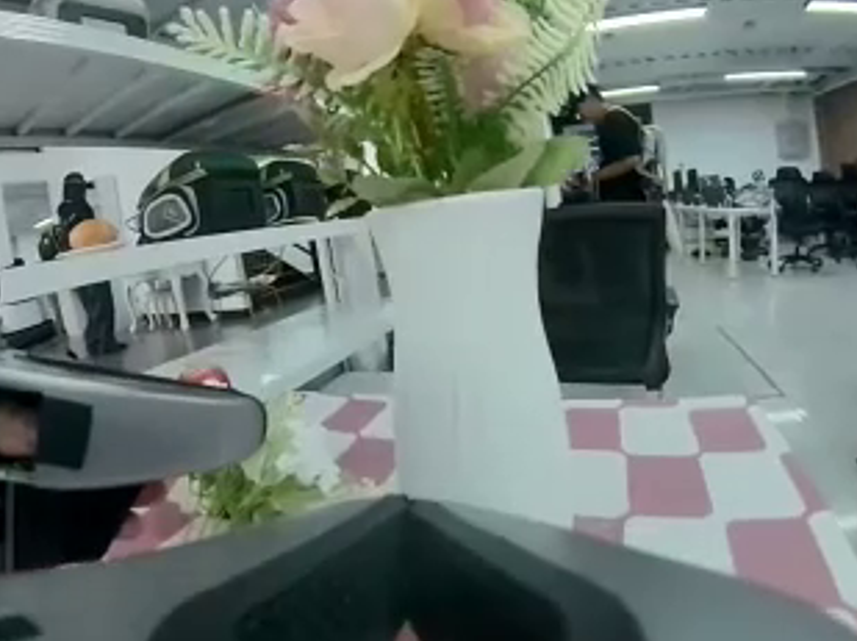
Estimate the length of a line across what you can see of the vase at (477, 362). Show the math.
Actual size ≈ 6.7 cm
Edge pixels: (396, 371), (550, 355)
Apparent size = sqrt((550 - 396)^2 + (371 - 355)^2) = 155 px
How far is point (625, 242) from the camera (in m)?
1.11
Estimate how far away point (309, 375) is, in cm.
116.4
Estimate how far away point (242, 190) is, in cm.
112.3
